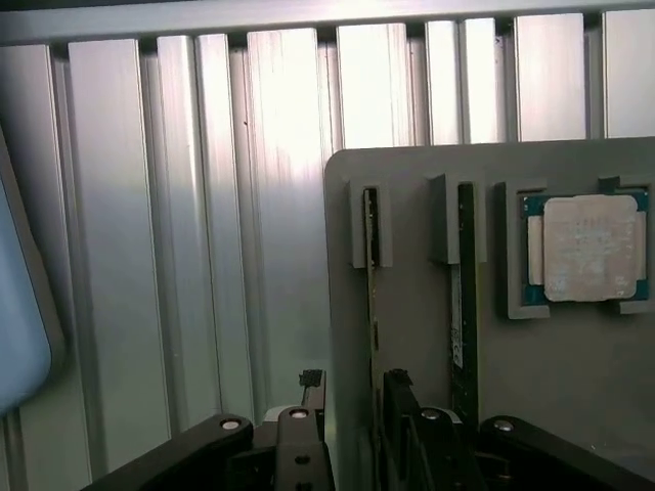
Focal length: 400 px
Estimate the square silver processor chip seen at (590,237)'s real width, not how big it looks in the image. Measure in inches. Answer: 1.5 inches
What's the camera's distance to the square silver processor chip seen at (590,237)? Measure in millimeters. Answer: 163 millimeters
